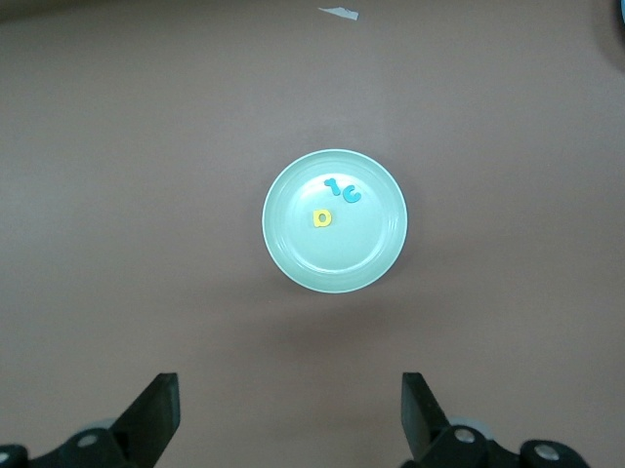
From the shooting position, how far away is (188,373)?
574mm

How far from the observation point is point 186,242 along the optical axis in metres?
0.55

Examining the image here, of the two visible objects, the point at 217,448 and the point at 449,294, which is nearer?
the point at 449,294

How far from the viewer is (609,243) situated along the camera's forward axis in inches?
20.92

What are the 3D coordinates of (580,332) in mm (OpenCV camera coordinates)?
(387, 138, 547)

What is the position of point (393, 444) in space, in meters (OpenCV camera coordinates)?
(0.119, 0.316, 0.576)

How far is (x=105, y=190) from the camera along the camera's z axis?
0.55 meters

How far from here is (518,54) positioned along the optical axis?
19.96 inches

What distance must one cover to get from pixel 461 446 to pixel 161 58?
0.58 meters

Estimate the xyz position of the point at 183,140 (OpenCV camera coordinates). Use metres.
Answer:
(-0.188, -0.138, 0.535)

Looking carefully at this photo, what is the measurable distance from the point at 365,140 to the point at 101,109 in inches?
14.87

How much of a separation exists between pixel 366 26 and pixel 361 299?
0.38 metres

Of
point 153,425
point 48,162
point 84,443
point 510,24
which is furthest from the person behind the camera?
point 48,162

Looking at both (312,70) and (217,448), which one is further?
(217,448)

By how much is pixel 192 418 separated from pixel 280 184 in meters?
0.39

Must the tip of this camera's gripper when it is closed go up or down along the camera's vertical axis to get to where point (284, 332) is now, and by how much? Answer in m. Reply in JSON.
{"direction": "down", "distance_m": 0.078}

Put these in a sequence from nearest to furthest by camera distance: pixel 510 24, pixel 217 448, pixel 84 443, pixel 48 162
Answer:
1. pixel 84 443
2. pixel 510 24
3. pixel 48 162
4. pixel 217 448

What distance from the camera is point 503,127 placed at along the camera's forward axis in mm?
519

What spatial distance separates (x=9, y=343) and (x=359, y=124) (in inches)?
24.61

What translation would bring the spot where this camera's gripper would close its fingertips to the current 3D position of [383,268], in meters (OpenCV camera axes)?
(0.104, -0.020, 0.359)

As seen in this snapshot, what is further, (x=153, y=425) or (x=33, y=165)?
(x=33, y=165)

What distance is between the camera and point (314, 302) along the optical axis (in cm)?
55.5

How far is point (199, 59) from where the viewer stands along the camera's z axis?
0.52m

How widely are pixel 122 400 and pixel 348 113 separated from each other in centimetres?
55.1

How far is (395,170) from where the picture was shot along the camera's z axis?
530 mm

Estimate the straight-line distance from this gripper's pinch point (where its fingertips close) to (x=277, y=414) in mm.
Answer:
464

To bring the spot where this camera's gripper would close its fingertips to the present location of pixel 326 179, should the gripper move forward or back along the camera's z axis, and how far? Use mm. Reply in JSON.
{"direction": "forward", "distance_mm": 364}
